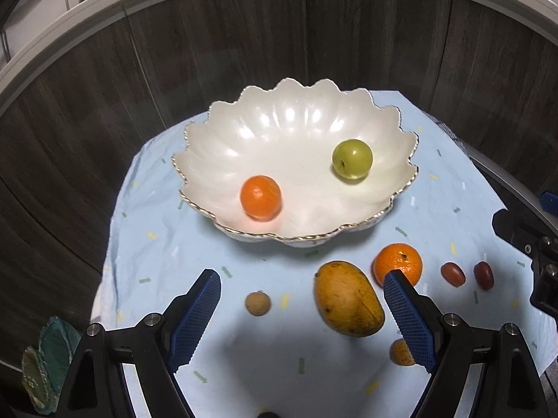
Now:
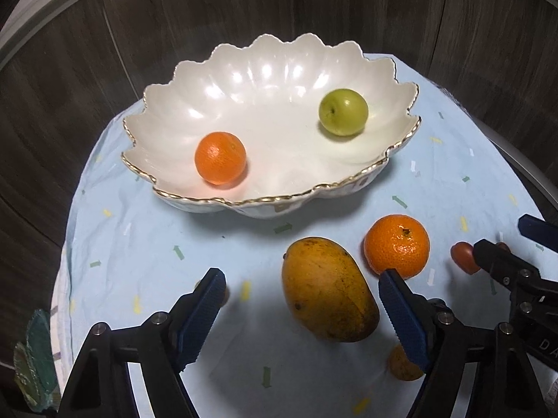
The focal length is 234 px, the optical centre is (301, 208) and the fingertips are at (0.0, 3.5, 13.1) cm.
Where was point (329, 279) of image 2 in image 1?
[350, 290]
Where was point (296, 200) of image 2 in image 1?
[328, 237]
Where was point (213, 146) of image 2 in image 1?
[257, 189]
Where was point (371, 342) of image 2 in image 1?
[380, 337]
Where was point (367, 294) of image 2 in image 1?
[376, 301]
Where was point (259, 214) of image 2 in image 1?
[300, 245]
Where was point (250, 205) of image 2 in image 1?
[297, 240]
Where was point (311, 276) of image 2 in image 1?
[337, 288]
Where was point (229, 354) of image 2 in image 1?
[272, 349]
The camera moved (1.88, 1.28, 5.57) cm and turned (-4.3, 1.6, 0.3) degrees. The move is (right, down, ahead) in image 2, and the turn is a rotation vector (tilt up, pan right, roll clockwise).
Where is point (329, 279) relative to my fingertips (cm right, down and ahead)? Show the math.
Same point in image 1: (350, 290)
Lens distortion: too large to triangulate
Estimated depth ≈ 12.6 cm
Right of the camera ≈ 1.6 cm
Down from the camera ≈ 4.0 cm
From the fingertips = (right, down, depth) − fingertips = (1.6, 4.0, 12.6) − (0.0, 3.5, 13.1) = (1.6, 0.5, -0.5) cm
Between the fingers? yes
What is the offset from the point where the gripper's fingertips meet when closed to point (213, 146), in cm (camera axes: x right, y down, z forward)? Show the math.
Same point in image 1: (257, 189)
Lens distortion: too large to triangulate
Estimated depth ≈ 16.8 cm
Right of the camera ≈ -6.8 cm
Down from the camera ≈ -4.8 cm
From the fingertips = (right, down, depth) − fingertips = (-6.8, -4.8, 16.8) − (0.0, 3.5, 13.1) = (-6.8, -8.3, 3.7) cm
Between the fingers? no
